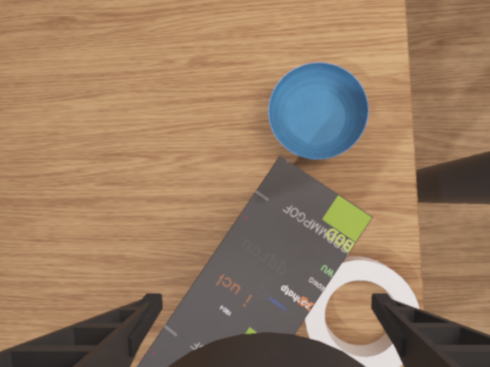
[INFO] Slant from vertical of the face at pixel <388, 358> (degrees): 90
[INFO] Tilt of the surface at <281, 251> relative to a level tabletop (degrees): 0
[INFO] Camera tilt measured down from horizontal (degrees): 80
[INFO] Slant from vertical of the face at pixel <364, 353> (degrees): 1
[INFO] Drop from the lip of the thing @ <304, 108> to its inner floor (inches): 1.0
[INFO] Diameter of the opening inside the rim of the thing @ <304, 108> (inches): 4.1
